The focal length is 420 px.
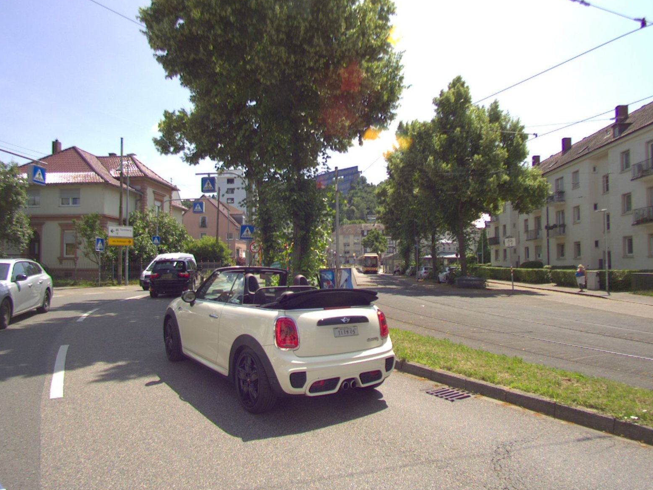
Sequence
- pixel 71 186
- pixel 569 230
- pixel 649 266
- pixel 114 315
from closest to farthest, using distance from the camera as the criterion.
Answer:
pixel 114 315 < pixel 649 266 < pixel 71 186 < pixel 569 230

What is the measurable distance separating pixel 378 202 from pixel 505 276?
628 inches

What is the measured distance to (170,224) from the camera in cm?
3411

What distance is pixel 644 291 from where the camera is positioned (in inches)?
912

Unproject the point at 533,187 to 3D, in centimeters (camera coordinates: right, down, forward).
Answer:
(1281, -346, 2716)

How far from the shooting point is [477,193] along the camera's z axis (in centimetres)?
2559

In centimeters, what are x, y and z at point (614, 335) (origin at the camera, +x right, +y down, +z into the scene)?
(627, 193, 967)

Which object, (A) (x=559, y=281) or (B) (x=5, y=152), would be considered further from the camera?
(A) (x=559, y=281)

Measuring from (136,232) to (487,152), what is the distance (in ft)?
83.1

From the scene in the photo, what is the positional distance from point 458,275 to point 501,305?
43.5 ft

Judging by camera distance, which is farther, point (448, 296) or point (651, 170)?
point (651, 170)

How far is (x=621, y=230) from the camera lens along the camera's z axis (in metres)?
31.1

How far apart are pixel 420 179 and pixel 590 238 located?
14.4 m

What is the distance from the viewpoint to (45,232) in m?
30.5

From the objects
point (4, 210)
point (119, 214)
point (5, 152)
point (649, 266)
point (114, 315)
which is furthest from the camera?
point (119, 214)

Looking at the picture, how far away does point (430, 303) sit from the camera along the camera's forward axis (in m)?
16.6

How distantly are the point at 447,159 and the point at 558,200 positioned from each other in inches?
551

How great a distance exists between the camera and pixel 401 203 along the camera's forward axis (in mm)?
43134

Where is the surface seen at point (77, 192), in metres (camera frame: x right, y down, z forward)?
(-18.87, -3.86, 30.61)

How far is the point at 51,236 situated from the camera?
1201 inches

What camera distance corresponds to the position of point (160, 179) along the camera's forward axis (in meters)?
39.6

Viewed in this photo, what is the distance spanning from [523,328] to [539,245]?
123 ft
